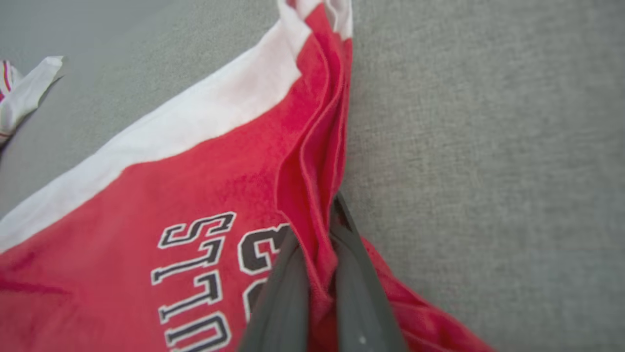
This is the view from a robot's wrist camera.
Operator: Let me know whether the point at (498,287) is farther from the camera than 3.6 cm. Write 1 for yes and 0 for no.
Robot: 1
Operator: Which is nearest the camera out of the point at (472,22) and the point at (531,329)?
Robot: the point at (531,329)
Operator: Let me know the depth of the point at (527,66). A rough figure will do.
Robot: around 8 cm
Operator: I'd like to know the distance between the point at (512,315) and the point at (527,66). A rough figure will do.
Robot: around 8 cm
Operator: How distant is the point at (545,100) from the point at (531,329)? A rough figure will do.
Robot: around 7 cm
